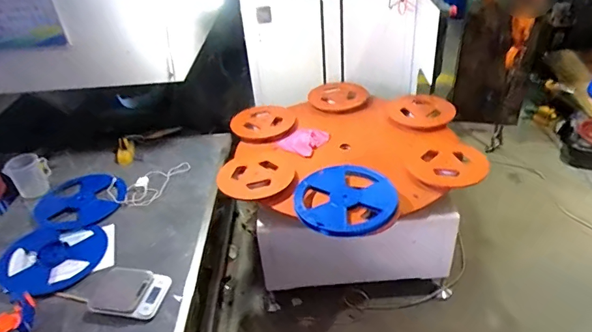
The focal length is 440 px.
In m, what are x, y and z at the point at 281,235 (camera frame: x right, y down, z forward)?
(-0.050, 0.247, 1.563)

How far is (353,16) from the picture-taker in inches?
75.04

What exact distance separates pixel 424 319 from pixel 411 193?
497 millimetres

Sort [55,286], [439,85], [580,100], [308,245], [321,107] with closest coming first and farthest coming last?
1. [55,286]
2. [308,245]
3. [321,107]
4. [580,100]
5. [439,85]

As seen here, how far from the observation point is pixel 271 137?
180.9 centimetres

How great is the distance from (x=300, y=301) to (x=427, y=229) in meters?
0.555

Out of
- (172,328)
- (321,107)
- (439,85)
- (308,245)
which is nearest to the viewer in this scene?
(172,328)

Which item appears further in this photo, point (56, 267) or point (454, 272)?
point (454, 272)

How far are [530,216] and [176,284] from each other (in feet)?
5.199

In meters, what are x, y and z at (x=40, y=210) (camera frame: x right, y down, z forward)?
(-0.942, 0.165, 1.618)

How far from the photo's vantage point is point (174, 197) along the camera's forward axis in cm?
160.7

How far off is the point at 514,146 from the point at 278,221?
1.455 meters

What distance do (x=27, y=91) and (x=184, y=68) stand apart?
74.5 cm

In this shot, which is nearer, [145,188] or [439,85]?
[145,188]

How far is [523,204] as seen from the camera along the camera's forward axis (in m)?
2.026

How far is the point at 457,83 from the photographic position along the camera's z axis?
240.3cm

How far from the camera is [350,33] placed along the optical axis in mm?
1974

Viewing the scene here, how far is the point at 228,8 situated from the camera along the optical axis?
7.824 feet

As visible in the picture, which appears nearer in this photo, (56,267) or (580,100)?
(56,267)

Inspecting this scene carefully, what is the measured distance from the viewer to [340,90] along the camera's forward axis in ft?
6.421

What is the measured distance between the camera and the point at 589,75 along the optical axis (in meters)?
2.361

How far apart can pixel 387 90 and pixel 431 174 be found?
75.7 cm

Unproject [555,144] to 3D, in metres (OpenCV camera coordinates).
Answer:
(1.339, -0.113, 2.266)
